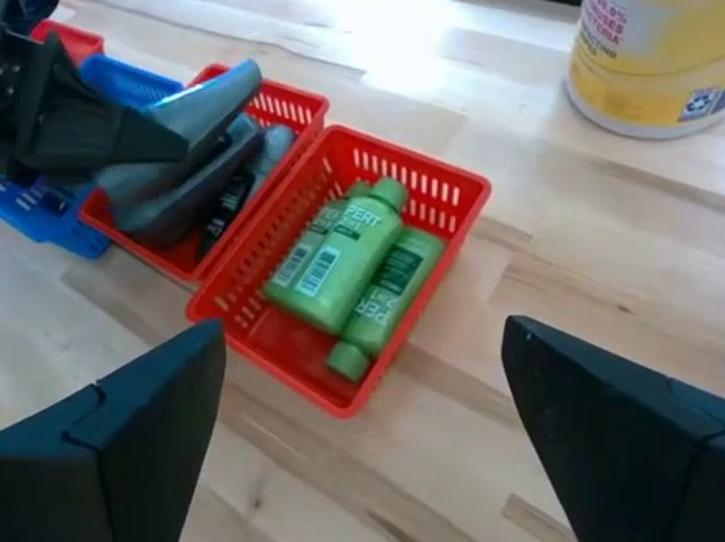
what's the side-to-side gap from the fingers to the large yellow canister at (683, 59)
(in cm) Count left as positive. -18.6
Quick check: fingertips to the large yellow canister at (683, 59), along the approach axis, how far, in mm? 204
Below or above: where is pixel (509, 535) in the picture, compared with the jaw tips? below
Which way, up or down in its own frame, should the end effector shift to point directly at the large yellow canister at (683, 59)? up
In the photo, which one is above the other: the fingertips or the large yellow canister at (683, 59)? the large yellow canister at (683, 59)
